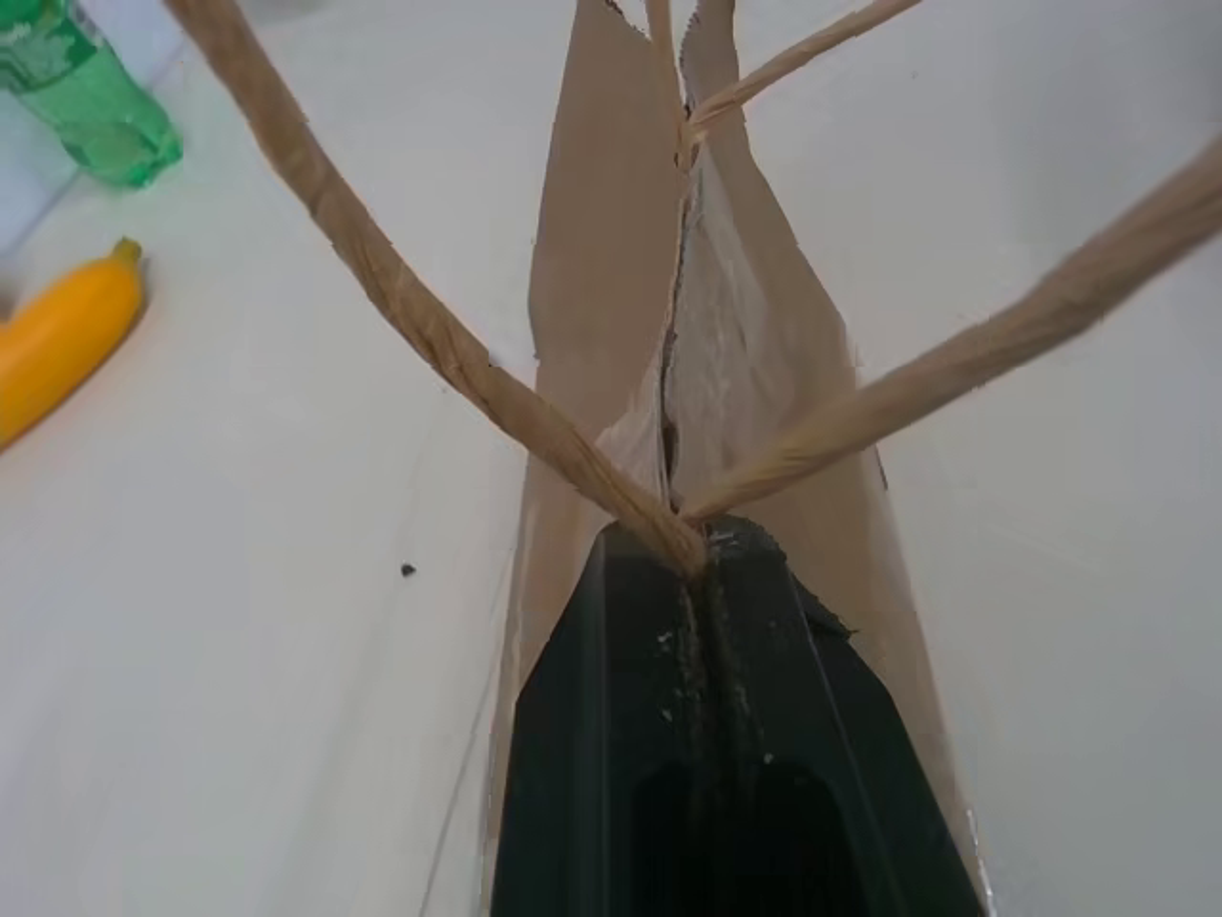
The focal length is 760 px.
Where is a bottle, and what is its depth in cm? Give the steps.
Position in the image: (62, 67)
Opposite edges: (41, 118), (117, 58)
Size in the image = sqrt((117 - 41)^2 + (118 - 58)^2) = 97 px
Real size: about 5.6 cm
Distance from the camera = focal length * real size / size in the image = 760 * 5.6 / 97 = 43.9 cm
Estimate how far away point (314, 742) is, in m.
0.237
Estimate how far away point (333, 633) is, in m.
0.256
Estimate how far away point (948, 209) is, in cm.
27.2
